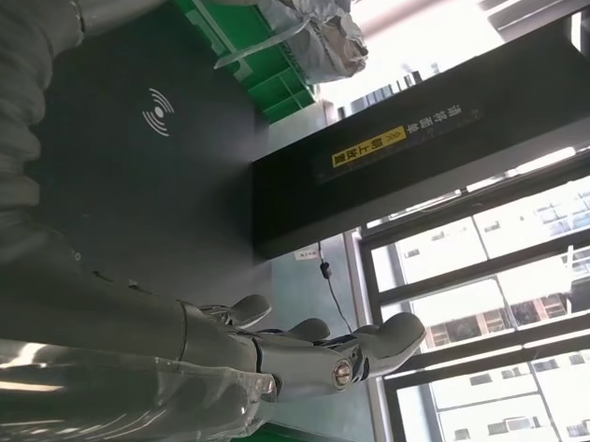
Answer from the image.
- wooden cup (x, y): Not in the image
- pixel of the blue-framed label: Blue-framed label not found
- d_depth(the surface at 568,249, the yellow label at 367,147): 207.0 centimetres
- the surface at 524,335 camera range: 250.9 centimetres
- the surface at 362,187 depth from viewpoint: 44.6 centimetres
